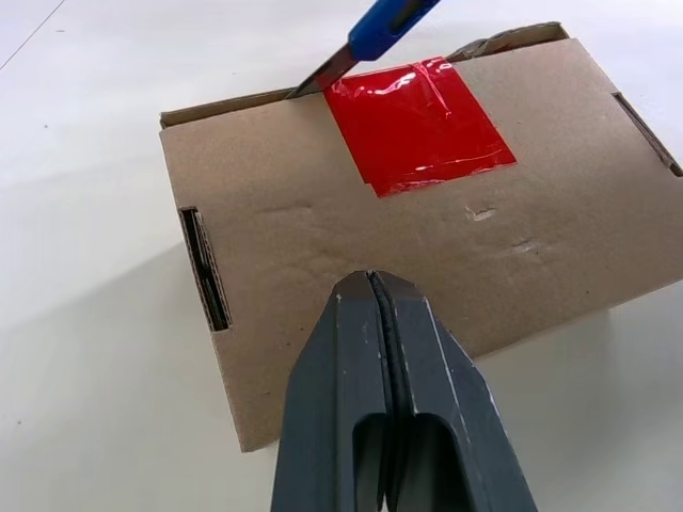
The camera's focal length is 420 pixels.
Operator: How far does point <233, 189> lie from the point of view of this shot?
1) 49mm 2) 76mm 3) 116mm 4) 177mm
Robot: 3) 116mm
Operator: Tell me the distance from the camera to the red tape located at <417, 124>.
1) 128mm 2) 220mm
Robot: 1) 128mm
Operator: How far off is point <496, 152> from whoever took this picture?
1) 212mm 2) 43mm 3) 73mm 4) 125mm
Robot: 4) 125mm
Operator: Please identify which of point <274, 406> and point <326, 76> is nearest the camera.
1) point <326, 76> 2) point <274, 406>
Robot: 2) point <274, 406>
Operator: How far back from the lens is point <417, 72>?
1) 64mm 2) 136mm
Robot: 2) 136mm
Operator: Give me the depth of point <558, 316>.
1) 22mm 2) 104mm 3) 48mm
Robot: 2) 104mm
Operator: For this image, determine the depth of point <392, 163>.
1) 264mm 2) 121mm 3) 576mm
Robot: 2) 121mm
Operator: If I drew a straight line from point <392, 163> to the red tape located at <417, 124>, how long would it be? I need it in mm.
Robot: 17mm.
